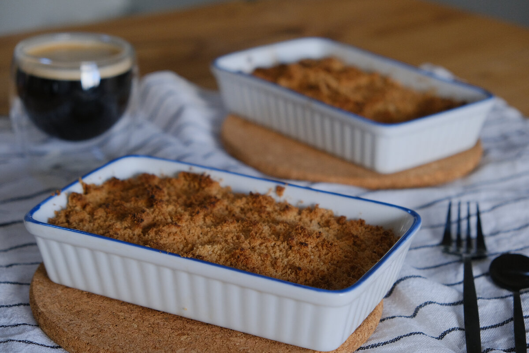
the double-walled glass cup at (73, 99) grip opening: 9.0 cm
physical length of the round cork trivet at (328, 165): 18.0 cm
direct distance the double-walled glass cup at (73, 99)–the round cork trivet at (328, 165): 18.6 cm
